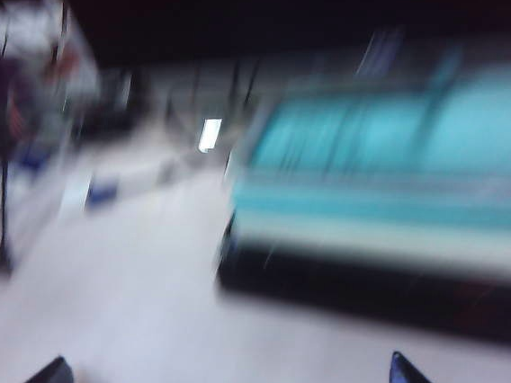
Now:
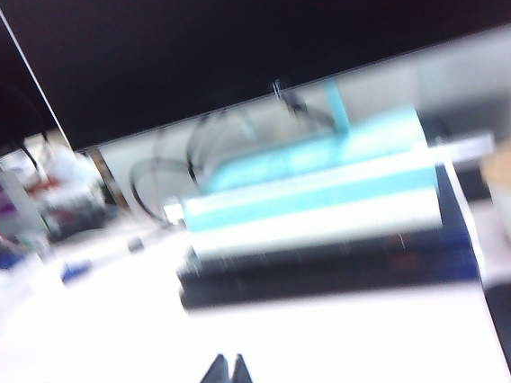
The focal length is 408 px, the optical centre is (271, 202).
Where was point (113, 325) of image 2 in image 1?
[145, 280]
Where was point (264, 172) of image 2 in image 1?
[329, 142]
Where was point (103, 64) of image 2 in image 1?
out of view
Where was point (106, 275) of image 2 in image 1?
[136, 204]
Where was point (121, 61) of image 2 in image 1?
out of view
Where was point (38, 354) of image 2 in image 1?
[68, 298]
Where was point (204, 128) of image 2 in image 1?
hidden
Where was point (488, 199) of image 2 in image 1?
out of view
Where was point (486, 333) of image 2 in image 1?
out of view
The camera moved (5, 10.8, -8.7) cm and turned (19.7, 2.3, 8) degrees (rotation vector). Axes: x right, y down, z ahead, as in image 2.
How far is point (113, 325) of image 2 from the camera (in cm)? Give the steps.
Match in image 1: (145, 280)
Lens distortion: small
Corrected for the turn = (145, 280) rotated by (-19.7, -2.3, -8) degrees = (131, 467)
Shift in y = 467 - 325 = 142 px
Pixels from centre = 467 - 202 = 265 px
Depth = (focal length · move down - pixels from centre · move ahead) / shift = (408 · 10.8 - 265 · (-8.7)) / 142 = (4406.4 - (-2305.5)) / 142 = 6711.9 / 142 = 47.3 cm
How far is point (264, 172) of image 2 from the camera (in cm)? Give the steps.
Match in image 1: (329, 142)
Lens distortion: small
Corrected for the turn = (329, 142) rotated by (-19.7, -2.3, -8) degrees = (314, 277)
Shift in y = 277 - 172 = 105 px
Pixels from centre = 277 - 202 = 75 px
Depth = (focal length · move down - pixels from centre · move ahead) / shift = (408 · 10.8 - 75 · (-8.7)) / 105 = (4406.4 - (-652.5)) / 105 = 5058.9 / 105 = 48.2 cm
